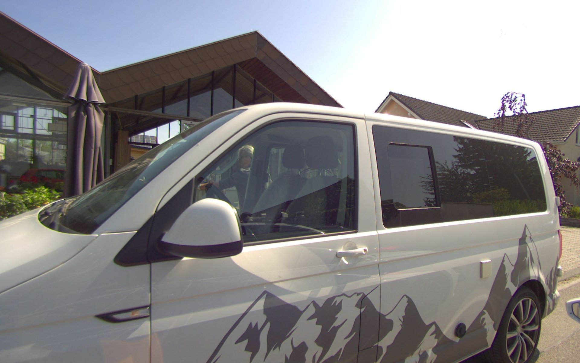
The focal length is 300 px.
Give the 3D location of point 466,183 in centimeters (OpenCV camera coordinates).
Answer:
(133, 0, 227)

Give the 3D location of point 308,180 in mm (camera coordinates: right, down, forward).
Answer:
(113, -23, 2013)

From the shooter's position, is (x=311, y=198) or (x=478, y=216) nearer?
(x=311, y=198)

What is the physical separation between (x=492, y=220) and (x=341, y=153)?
1392 millimetres

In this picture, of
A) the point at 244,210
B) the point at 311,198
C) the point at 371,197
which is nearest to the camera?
the point at 371,197

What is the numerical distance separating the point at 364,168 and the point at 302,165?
12.8 inches

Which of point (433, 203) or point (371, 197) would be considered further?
point (433, 203)

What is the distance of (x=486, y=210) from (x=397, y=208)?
36.1 inches

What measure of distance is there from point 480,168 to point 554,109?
24788mm

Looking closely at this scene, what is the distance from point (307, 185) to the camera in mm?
2050

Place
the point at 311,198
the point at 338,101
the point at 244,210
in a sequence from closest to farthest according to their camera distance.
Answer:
the point at 338,101, the point at 311,198, the point at 244,210

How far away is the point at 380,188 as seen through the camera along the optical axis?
1.66 m

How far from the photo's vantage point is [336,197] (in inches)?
64.6

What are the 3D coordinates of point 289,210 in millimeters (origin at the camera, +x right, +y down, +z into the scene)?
(-21, 176, 2045)

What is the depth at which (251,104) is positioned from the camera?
1.20 metres

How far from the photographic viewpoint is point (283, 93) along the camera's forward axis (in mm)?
1460

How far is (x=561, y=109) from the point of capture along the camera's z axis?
19.8 metres

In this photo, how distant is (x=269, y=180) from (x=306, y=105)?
1.35 meters

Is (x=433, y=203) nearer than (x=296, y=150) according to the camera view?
No

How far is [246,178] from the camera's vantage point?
3062mm

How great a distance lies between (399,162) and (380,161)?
5.5 inches

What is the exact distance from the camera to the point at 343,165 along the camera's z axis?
1653 mm

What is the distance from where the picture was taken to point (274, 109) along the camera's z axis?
130 centimetres
